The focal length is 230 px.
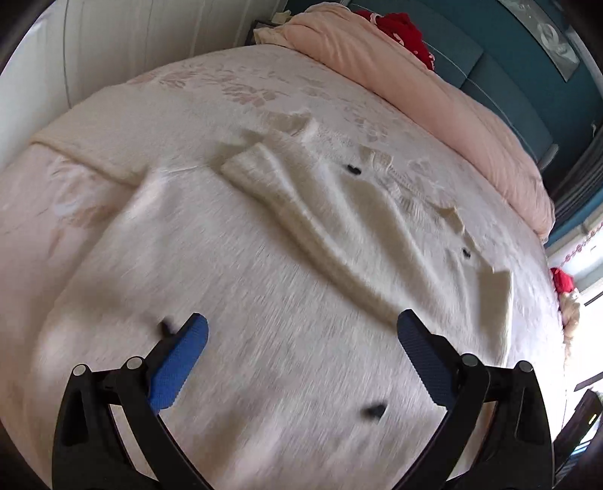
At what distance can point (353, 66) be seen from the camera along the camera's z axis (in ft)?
1.764

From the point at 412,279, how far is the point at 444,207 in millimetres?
214

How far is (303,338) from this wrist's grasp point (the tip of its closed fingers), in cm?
5.0

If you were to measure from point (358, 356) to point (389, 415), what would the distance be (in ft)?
0.215

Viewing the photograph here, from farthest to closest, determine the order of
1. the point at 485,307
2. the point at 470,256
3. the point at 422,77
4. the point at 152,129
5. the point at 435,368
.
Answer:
the point at 422,77
the point at 470,256
the point at 485,307
the point at 152,129
the point at 435,368

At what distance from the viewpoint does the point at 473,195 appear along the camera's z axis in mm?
490

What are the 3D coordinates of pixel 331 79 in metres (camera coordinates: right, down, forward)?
(0.081, -0.435, 0.495)

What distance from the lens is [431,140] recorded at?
0.565 metres

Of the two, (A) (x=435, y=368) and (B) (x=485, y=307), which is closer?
(A) (x=435, y=368)

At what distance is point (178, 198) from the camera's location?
0.180 meters

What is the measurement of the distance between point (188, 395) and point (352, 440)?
0.128 metres

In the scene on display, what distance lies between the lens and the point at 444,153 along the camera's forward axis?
560 mm

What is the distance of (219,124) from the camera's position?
24.5 centimetres

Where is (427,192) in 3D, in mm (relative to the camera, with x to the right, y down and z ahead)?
(224, -93, 361)

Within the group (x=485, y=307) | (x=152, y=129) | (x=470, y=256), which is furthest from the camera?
(x=470, y=256)

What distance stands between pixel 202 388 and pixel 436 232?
34.8 cm

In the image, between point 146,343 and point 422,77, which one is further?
point 422,77

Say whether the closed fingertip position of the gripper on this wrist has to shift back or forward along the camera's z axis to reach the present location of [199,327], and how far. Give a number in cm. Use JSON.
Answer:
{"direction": "back", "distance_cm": 2.7}

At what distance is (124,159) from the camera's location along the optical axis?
0.173 m

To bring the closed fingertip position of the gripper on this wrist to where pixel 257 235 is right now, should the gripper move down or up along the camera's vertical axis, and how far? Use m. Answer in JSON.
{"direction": "up", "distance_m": 0.043}

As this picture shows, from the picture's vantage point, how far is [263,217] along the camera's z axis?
8.09 inches

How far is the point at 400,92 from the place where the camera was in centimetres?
55.5

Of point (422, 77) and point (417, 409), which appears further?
point (422, 77)

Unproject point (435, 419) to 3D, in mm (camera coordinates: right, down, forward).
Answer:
(135, 176, 154)

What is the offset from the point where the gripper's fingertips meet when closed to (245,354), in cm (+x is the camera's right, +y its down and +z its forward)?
(-3.8, 4.0, 1.3)

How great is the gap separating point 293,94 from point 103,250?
1.264ft

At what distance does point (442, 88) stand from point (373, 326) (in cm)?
81.5
